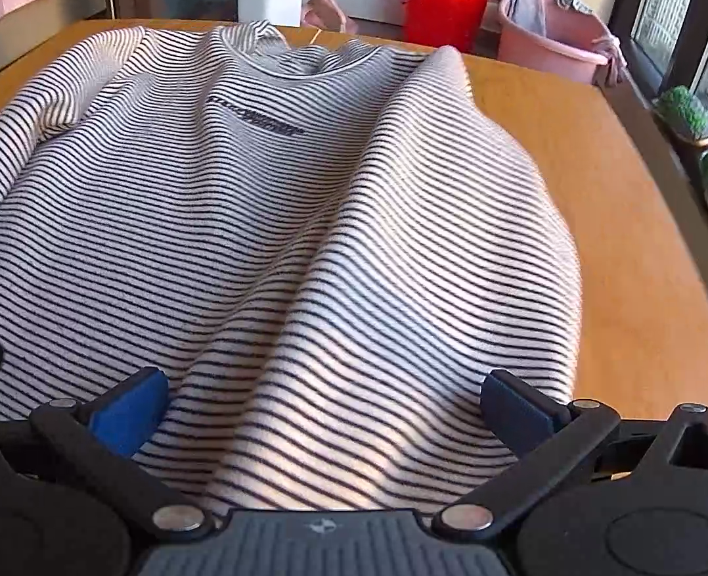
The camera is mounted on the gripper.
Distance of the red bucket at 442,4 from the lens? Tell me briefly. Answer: The estimated depth of the red bucket at 442,4 from the camera is 1466 mm.
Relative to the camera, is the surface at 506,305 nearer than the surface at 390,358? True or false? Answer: false
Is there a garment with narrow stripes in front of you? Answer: Yes, a garment with narrow dark and light stripes is in front of you.
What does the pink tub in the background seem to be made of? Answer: Plastic
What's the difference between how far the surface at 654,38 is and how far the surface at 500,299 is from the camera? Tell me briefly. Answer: The front-to-back separation from the surface at 500,299 back to the surface at 654,38 is 1195 mm.
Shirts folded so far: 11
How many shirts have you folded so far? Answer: I have folded 11 shirts so far.
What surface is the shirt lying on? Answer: A brown wooden-looking tabletop
